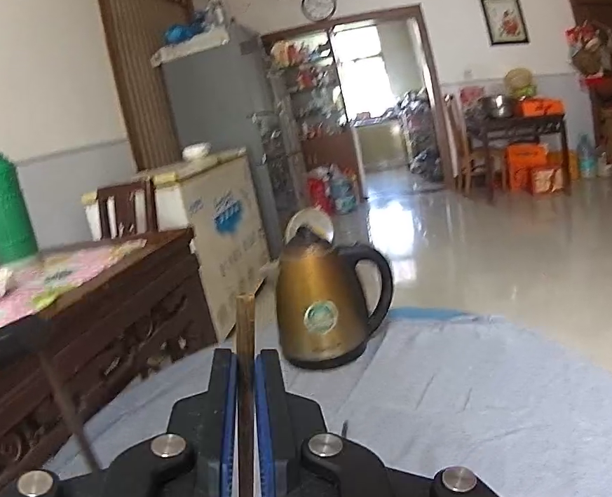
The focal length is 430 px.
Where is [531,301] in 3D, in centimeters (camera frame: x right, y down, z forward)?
(114.5, 26.1, 194.5)

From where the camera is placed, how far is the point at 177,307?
3.328 feet

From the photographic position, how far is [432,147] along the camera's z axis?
15.671ft

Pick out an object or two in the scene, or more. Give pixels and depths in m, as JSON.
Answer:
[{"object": "bronze kettle", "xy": [325, 308], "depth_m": 0.697}, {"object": "brown chopstick", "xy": [245, 322], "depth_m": 0.137}, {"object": "grey-blue cloth", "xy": [513, 420], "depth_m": 0.501}]

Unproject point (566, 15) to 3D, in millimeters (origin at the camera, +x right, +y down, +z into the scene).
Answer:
(3020, -2528, 3629)

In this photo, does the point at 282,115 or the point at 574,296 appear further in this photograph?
the point at 282,115

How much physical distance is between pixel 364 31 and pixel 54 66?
3.52 meters

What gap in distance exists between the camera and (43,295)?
704 millimetres

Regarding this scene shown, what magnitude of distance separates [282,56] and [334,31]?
25.31 inches

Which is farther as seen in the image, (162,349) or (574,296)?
(574,296)

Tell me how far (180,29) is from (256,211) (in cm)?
145.5

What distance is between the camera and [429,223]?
3484 millimetres

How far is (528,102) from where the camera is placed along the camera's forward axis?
344.6 centimetres

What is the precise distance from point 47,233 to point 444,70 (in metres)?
4.10

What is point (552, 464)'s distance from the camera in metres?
0.41

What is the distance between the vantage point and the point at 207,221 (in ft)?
6.75

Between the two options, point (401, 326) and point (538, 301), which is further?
point (538, 301)

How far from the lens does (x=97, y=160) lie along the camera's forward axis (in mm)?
2185
